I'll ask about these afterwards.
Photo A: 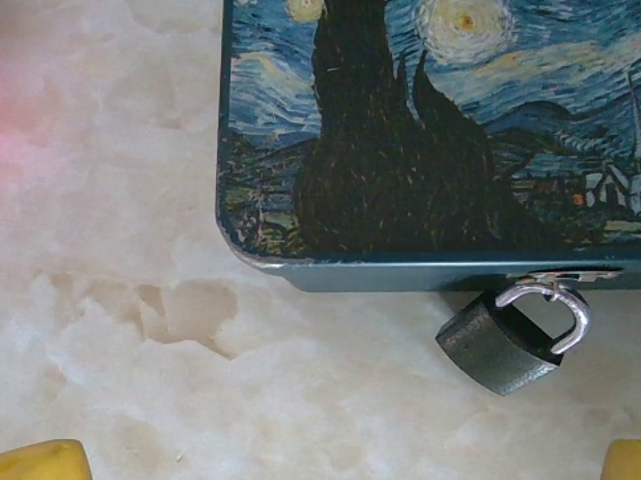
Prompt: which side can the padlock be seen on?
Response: right

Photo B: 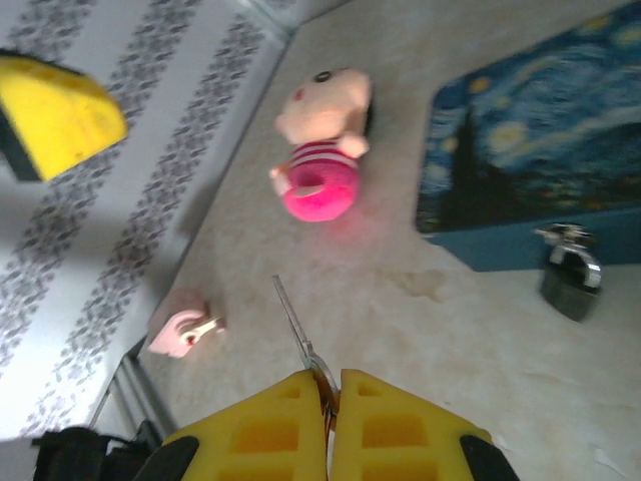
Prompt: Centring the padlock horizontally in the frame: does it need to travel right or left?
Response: left

